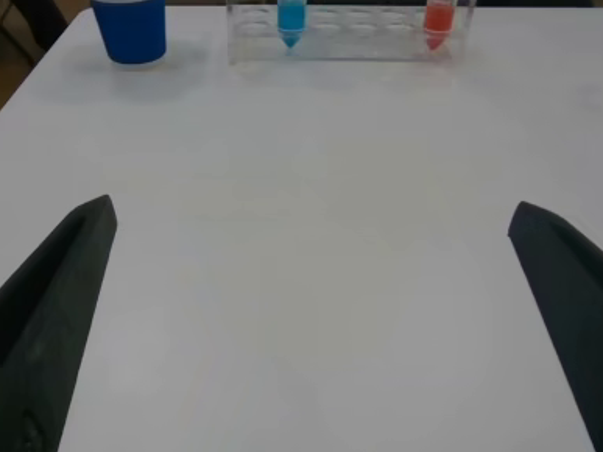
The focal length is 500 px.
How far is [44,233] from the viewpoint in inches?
12.31

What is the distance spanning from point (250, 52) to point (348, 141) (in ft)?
0.58

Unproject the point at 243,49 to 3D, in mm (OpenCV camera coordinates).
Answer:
(-60, -181, 514)

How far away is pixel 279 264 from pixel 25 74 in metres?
2.16

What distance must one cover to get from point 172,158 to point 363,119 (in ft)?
0.55

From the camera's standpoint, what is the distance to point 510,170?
0.39m

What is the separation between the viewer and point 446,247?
32.5cm

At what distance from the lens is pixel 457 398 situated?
24.7 cm

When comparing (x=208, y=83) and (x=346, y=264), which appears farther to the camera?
(x=208, y=83)

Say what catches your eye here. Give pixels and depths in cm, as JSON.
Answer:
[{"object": "cup", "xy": [125, 7], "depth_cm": 44.4}, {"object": "rack", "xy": [348, 7], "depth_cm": 58.0}, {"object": "blue-tipped tube", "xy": [290, 0], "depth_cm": 48.1}]

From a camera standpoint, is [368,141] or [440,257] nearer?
[440,257]

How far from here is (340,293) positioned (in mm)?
291

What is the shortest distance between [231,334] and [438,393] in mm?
109

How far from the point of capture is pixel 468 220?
0.34 meters

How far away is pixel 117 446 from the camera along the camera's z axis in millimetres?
219

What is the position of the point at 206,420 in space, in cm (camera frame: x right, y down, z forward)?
(-4.5, 9.1, 23.1)

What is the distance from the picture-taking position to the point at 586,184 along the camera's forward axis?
0.38m

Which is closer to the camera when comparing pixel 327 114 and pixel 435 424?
pixel 435 424
